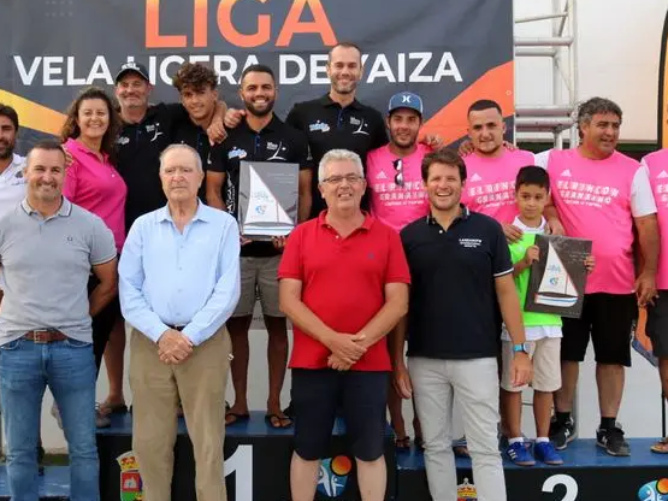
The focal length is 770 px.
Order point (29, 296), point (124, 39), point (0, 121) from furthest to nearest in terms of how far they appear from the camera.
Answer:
point (124, 39) → point (0, 121) → point (29, 296)

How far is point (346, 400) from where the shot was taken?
3.62m

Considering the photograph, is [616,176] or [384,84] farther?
[384,84]

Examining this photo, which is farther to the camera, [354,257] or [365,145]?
[365,145]

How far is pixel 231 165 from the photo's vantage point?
13.6 feet

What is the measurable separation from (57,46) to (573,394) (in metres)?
3.96

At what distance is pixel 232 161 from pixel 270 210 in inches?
14.1

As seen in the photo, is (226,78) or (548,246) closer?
(548,246)

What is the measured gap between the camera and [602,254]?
4.27 metres

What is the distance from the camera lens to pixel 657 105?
20.0 feet

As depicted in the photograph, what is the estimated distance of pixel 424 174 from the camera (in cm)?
375

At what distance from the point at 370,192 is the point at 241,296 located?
91 centimetres

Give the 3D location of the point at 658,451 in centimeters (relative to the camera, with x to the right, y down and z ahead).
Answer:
(175, 108, 436)

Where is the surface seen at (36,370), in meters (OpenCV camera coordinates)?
(-1.36, 0.55, 3.43)

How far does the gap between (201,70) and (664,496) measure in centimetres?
328

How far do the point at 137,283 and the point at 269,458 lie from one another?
1.13m

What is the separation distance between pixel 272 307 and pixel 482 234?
3.89 feet

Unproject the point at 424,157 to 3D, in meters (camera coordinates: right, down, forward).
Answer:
(0.46, -0.48, 3.97)

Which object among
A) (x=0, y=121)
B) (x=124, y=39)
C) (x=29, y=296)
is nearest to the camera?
(x=29, y=296)

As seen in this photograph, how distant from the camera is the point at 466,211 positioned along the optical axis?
12.3 feet

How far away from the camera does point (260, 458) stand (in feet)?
12.9

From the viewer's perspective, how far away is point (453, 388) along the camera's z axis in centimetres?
378

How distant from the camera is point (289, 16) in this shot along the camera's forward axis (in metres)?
5.26
